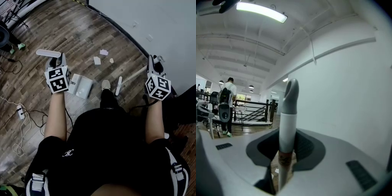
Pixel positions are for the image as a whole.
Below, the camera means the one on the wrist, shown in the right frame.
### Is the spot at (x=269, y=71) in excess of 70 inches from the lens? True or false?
true

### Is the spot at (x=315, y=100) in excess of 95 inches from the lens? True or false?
false

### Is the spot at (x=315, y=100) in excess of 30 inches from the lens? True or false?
true

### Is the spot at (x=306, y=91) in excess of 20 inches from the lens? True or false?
true

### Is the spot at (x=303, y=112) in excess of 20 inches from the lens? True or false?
true

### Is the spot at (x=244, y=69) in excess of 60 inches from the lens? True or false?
true

